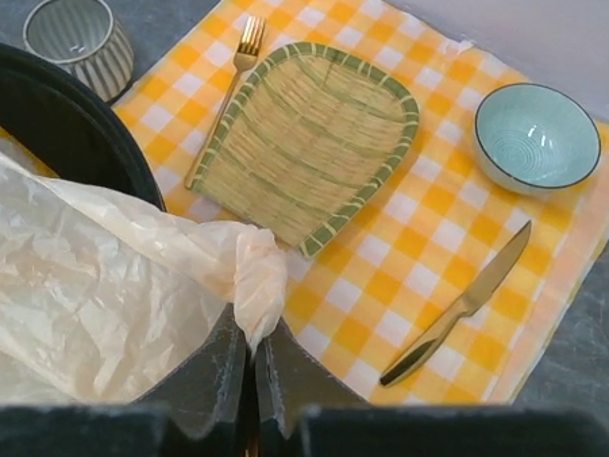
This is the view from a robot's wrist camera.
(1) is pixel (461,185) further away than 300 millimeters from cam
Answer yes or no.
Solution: Yes.
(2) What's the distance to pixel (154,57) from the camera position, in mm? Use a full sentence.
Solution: Pixel (154,57) lies at roughly 563 millimeters from the camera.
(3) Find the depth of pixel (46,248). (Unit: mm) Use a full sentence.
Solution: As far as I can tell, pixel (46,248) is 160 millimeters from the camera.
